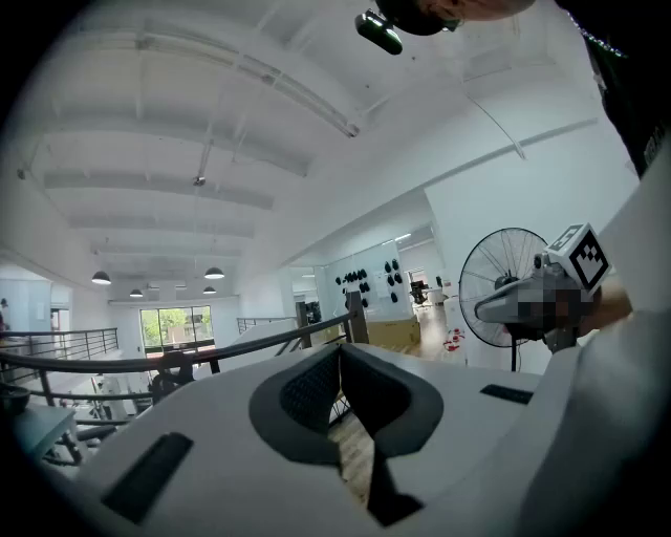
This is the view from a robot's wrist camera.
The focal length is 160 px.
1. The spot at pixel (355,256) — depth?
Around 4.32 metres
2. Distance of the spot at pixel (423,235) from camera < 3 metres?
No
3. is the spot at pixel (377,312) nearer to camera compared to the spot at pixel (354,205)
No
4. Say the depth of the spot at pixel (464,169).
Around 1.11 metres
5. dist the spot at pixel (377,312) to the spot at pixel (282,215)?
Around 3.20 metres
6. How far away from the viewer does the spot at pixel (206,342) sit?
Around 5.17 metres
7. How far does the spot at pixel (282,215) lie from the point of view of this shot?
Around 3.23 metres
